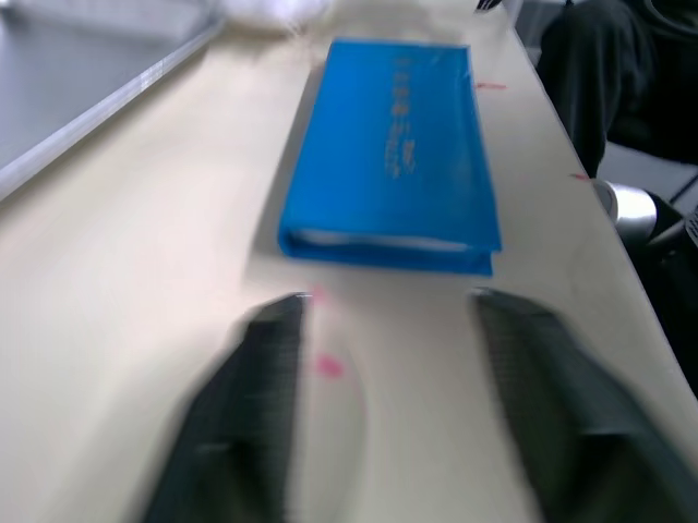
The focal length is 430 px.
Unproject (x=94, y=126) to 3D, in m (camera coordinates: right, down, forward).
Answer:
(-0.130, -0.066, 0.214)

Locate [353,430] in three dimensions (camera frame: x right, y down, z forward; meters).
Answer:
(0.001, 0.050, 0.124)

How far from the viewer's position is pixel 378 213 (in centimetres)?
16.6

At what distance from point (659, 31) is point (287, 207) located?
0.97 m

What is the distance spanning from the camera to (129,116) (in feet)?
0.76

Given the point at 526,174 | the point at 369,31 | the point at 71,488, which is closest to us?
the point at 71,488

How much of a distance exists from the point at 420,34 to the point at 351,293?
0.883ft

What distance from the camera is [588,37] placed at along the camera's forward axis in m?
0.80

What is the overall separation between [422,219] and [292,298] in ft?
0.27

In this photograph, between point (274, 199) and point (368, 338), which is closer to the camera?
point (368, 338)

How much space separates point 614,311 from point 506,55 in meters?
0.23

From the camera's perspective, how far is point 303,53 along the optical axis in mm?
300

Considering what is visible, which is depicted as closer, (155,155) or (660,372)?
(660,372)

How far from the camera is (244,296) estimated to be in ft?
0.51

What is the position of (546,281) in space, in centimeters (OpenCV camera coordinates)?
(7.7, 0.9, 17.0)

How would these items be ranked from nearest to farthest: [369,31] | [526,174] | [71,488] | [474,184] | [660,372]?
1. [71,488]
2. [660,372]
3. [474,184]
4. [526,174]
5. [369,31]

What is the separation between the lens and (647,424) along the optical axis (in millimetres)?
61

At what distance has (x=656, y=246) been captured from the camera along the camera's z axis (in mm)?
340

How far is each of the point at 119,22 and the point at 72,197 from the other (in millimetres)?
195

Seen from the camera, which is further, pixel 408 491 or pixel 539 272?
pixel 539 272

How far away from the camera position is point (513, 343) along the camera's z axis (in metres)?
0.08

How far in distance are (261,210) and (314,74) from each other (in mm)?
136

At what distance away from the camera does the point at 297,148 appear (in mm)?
220
